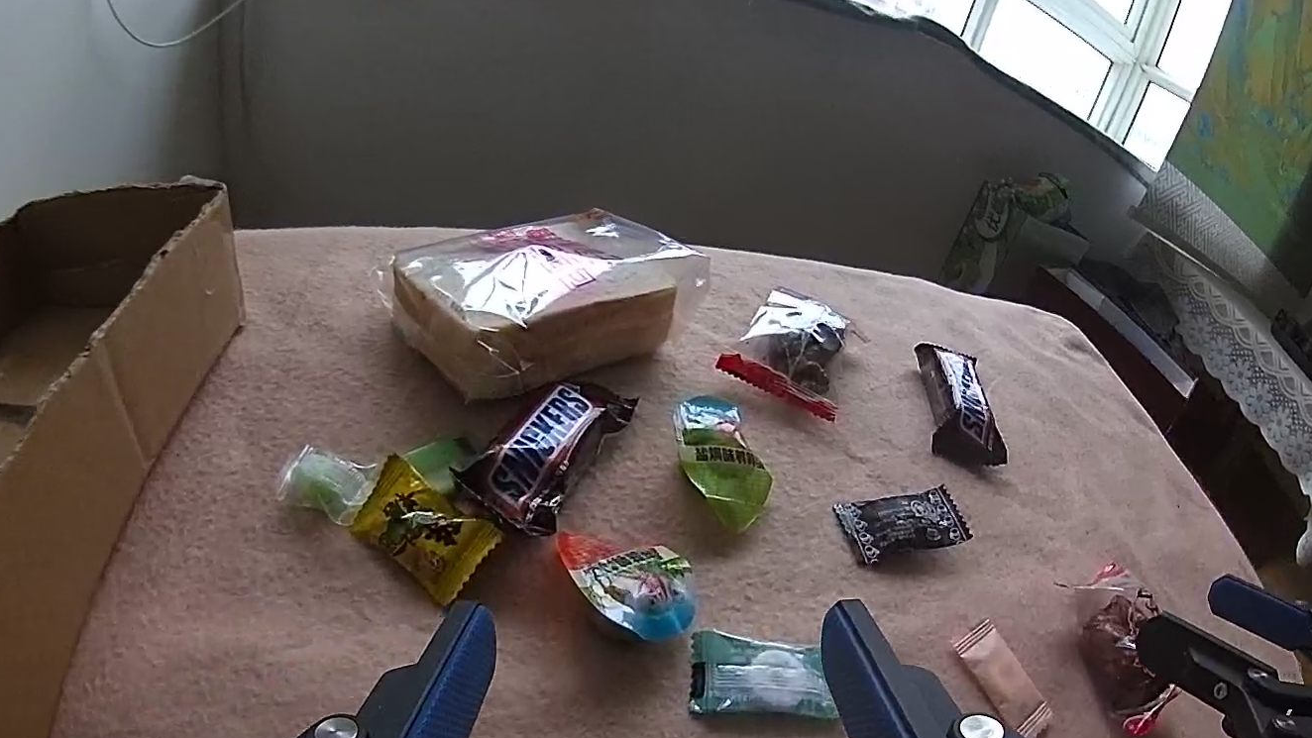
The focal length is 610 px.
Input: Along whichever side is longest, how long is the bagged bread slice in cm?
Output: 12.7
